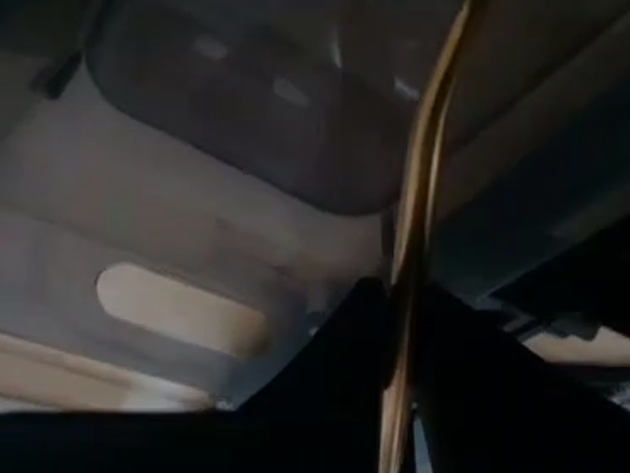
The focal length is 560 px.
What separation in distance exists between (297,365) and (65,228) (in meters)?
0.211

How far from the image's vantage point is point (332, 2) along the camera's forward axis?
15.9cm

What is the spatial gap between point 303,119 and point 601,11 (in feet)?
0.326

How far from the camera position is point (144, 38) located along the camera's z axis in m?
0.173

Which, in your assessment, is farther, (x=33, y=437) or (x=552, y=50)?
(x=552, y=50)

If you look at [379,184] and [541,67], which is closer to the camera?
[541,67]

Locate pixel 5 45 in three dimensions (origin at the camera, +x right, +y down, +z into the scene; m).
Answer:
(-0.098, -0.061, 0.180)

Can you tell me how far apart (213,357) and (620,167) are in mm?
249

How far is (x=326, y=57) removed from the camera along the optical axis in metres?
0.173

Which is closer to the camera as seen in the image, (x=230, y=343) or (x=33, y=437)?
(x=33, y=437)

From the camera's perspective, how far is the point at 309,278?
269 mm

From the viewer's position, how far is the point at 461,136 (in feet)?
0.639

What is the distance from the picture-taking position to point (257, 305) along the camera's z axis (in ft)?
0.960

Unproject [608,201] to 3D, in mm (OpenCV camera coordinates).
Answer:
(107, -13, 193)

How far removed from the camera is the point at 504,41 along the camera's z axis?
164 millimetres

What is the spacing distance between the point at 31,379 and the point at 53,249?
0.161 meters

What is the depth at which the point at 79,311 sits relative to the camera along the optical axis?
30.9 cm

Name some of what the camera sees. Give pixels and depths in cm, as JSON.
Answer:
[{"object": "grey tray", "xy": [130, 227], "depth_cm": 24.9}]
